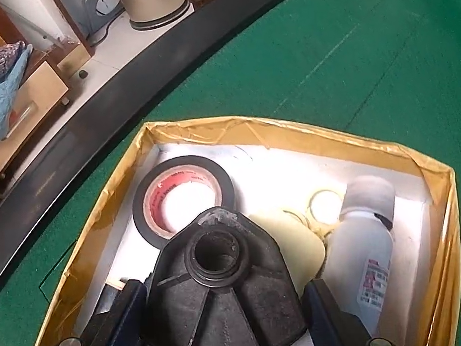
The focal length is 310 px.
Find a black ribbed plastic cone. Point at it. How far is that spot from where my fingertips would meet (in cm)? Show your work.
Where the fingertips would meet: at (223, 293), depth ≈ 12.9 cm
Black ribbed plastic cone: at (219, 294), depth ≈ 10.4 cm
Forward = object depth − fingertip depth = 10.4 − 12.9 = -2.5 cm
Right of the fingertips ≈ -0.2 cm
Down from the fingertips ≈ -0.7 cm
Total distance = √(forward² + right² + down²) = √((-2.5)² + (-0.2)² + (-0.7)²) = 2.6 cm
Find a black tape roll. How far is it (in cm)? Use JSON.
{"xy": [185, 200], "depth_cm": 17.3}
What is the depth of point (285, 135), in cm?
14.5
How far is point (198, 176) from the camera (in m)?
0.17
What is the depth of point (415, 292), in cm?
12.5
